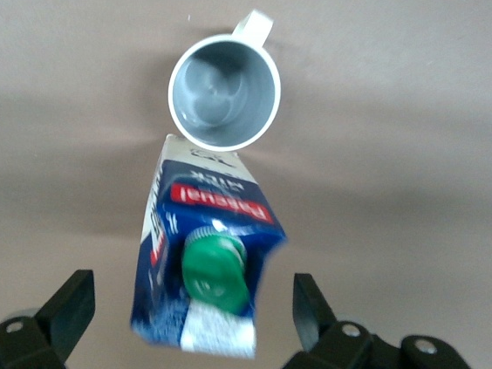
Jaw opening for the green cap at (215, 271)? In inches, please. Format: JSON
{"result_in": 1.1}

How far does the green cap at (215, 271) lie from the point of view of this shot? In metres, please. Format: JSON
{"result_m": 0.150}

